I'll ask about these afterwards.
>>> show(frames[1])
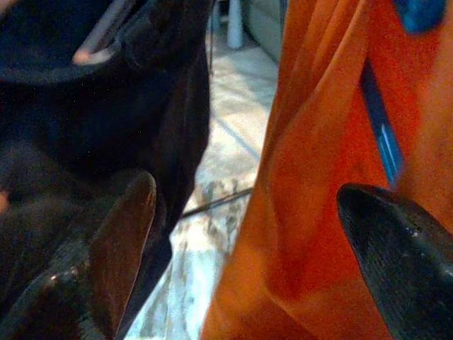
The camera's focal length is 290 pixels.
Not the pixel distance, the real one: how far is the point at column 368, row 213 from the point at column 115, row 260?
6.9 cm
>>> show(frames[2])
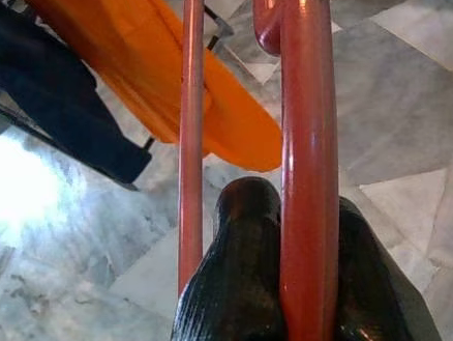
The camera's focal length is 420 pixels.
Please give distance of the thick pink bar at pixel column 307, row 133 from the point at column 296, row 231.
It's about 1.5 cm.
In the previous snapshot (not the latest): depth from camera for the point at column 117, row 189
The camera is 8.0 cm from the point at column 117, row 189.
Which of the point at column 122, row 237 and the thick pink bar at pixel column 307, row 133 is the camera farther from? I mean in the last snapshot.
The point at column 122, row 237 is deeper.
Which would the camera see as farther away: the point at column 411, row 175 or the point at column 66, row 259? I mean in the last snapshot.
The point at column 66, row 259 is deeper.
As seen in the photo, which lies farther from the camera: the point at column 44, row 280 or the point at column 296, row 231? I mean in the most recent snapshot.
The point at column 44, row 280.
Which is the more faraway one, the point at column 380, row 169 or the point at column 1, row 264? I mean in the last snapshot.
My answer is the point at column 1, row 264.
